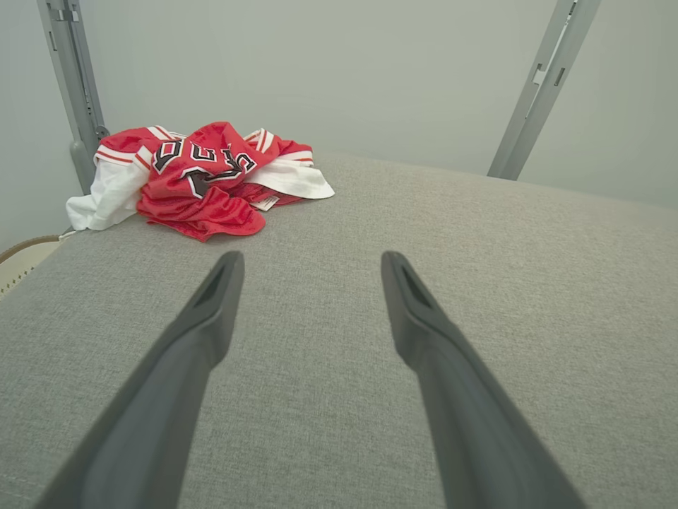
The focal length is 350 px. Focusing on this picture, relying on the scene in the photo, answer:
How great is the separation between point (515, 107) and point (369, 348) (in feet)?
2.39

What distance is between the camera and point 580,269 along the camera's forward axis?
1.166ft

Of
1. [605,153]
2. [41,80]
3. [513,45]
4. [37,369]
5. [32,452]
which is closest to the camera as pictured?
[32,452]

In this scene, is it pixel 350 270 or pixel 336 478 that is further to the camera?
pixel 350 270

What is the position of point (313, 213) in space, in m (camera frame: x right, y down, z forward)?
(-0.028, -0.044, 0.368)

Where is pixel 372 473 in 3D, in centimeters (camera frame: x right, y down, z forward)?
(1.9, 12.6, 20.2)

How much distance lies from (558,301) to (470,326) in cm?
9.5

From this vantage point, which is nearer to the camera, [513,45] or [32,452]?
[32,452]

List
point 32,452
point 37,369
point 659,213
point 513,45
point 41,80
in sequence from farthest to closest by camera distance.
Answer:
point 513,45 > point 41,80 > point 659,213 > point 37,369 > point 32,452

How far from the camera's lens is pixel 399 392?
23.4 cm

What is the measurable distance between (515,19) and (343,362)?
75.1cm

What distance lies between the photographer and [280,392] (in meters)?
0.22

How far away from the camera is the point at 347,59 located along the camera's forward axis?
0.71 meters

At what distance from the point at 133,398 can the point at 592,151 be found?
99.7cm

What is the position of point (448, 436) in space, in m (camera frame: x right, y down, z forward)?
(0.021, 0.034, 0.068)

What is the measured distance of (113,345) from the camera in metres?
0.22

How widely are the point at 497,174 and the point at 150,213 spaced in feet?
2.58

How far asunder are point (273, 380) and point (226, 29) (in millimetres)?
746

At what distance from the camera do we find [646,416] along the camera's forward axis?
0.817 feet

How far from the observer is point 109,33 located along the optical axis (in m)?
0.68

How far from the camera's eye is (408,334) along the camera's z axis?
8.6 cm

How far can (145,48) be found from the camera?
702mm

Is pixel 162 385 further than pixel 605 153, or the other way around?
pixel 605 153
